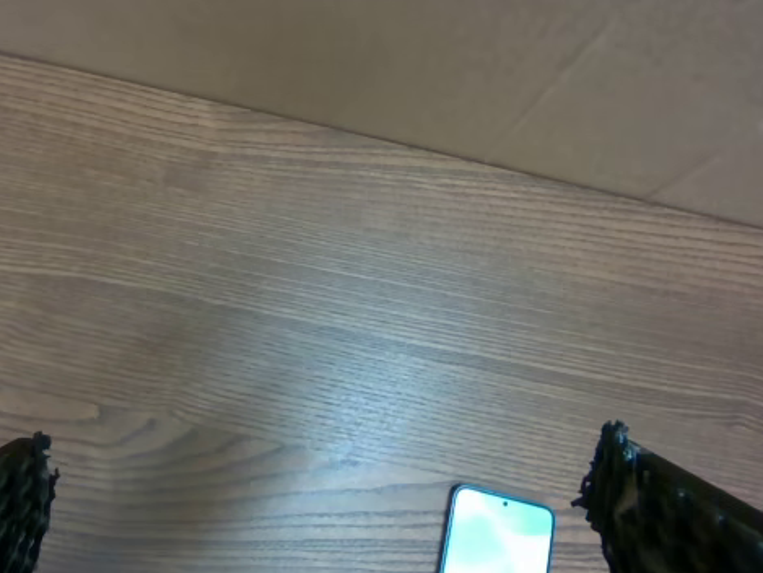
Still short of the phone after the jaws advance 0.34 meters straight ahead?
no
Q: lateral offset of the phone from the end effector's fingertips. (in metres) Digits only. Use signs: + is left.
-0.139
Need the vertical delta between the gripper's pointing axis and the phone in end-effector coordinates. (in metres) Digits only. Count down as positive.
0.246
